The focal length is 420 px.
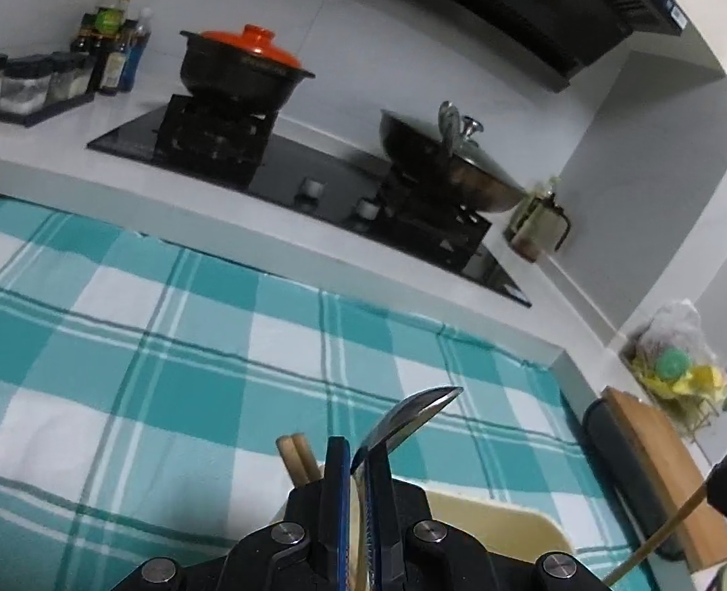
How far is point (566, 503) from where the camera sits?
0.399 metres

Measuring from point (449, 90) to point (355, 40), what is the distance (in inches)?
10.41

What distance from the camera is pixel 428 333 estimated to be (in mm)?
561

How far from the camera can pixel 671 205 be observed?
2.361 ft

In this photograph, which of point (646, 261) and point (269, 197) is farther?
point (646, 261)

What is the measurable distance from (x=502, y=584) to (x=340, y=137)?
3.383 ft

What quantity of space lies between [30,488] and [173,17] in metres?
0.988

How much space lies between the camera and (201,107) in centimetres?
61.4

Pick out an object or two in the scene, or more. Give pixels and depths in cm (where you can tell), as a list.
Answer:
- pale yellow holder (517, 520): 18.9 cm
- steel spoon (410, 412)
- teal checked cloth (84, 368): 27.0 cm

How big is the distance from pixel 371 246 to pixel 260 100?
12.57 inches

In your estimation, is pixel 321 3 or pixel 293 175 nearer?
pixel 293 175

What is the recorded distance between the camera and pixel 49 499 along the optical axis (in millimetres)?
178

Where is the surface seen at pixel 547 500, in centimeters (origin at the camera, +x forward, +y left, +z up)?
(39.0, -20.7, -22.0)

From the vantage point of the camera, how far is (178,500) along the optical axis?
22.8cm

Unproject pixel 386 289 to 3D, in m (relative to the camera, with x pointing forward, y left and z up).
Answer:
(0.532, -0.029, 0.008)

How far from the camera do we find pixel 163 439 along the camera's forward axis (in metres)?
0.259

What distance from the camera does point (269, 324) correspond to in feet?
1.390

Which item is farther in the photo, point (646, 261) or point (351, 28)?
point (351, 28)
